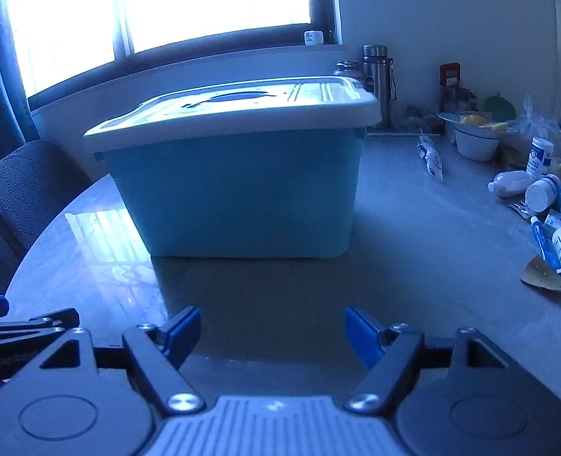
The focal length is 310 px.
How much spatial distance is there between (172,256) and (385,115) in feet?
2.202

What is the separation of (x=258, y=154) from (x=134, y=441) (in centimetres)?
25.9

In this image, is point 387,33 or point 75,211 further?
point 387,33

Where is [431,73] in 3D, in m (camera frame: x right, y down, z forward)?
(0.434, -0.444, 0.733)

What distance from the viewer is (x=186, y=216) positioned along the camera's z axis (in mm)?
334

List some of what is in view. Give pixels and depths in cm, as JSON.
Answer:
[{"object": "white bowl", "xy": [477, 141], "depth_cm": 54.8}]

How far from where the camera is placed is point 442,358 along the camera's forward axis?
7.8 centimetres

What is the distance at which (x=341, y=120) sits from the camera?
239 mm

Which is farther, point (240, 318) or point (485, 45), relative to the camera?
point (485, 45)

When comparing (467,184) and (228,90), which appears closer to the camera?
(228,90)

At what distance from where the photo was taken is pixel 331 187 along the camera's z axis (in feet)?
0.972

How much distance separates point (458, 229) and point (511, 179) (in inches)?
7.20

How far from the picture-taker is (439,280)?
1.014 ft

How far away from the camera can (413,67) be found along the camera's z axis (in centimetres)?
73.4

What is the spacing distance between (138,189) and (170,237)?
72 millimetres

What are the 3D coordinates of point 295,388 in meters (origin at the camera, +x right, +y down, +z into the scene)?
(0.012, 0.129, 0.226)

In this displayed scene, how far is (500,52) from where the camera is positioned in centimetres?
65.0

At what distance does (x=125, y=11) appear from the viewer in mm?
793
